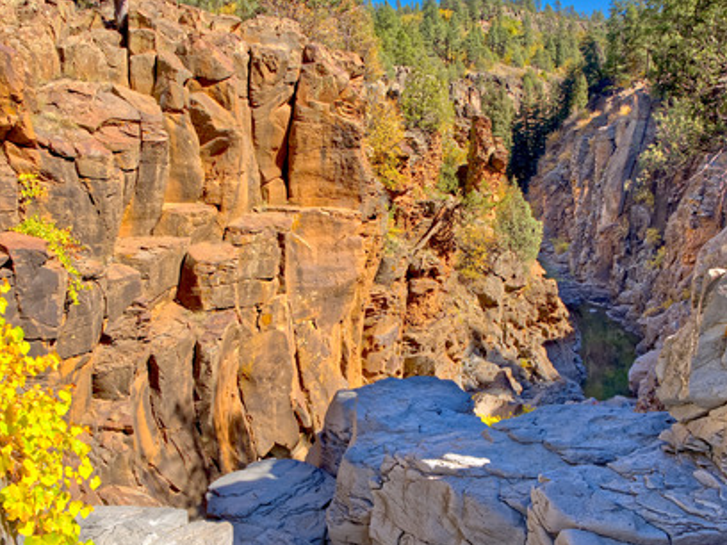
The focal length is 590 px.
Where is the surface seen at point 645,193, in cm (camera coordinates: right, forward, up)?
(1786, 3634, 496)

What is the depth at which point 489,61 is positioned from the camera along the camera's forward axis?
244 ft

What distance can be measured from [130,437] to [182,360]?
6.00 feet

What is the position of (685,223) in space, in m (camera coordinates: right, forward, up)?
(14.54, 25.89, 2.19)

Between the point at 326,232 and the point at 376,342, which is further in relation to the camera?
the point at 376,342

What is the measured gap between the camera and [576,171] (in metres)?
54.3

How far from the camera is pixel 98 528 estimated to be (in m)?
6.31

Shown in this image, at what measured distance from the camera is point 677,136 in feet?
55.2

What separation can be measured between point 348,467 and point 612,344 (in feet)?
98.8

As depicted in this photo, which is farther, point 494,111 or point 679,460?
point 494,111

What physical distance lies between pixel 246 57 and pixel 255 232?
444cm

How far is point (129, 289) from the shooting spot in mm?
11316

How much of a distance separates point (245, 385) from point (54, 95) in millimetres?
7102

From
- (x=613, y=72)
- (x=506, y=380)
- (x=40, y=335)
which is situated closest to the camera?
(x=40, y=335)

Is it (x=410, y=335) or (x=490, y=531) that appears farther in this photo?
(x=410, y=335)

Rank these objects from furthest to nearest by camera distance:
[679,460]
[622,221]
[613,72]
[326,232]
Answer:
[613,72], [622,221], [326,232], [679,460]

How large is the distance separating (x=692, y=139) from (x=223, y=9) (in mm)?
14893

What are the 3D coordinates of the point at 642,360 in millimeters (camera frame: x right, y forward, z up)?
(6914, 14141, -2187)

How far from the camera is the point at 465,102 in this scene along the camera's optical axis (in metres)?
38.4

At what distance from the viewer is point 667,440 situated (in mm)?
7196

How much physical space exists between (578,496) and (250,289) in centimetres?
917

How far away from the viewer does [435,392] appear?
503 inches

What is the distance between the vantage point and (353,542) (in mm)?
9764
